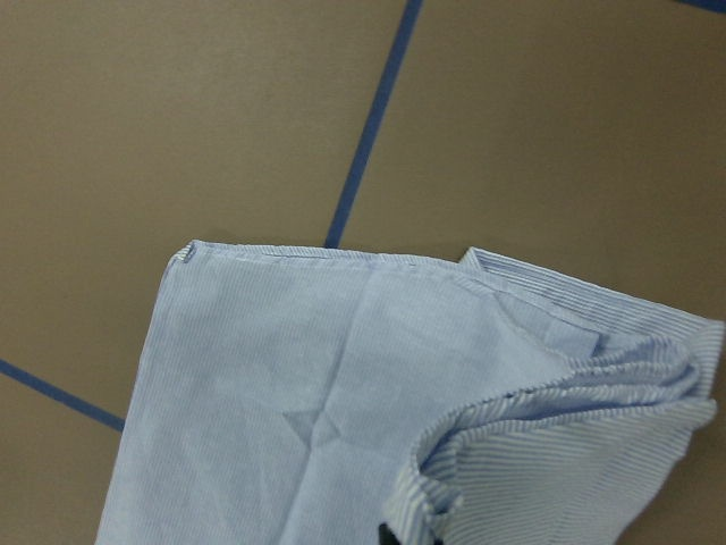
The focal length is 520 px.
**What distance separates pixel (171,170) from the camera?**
approx. 378 mm

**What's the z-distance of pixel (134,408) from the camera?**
approx. 385 mm

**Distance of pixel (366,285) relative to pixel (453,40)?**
approx. 166 mm

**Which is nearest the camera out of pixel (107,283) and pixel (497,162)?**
pixel (497,162)

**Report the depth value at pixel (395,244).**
approx. 342 mm

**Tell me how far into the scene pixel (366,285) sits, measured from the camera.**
approx. 337 mm

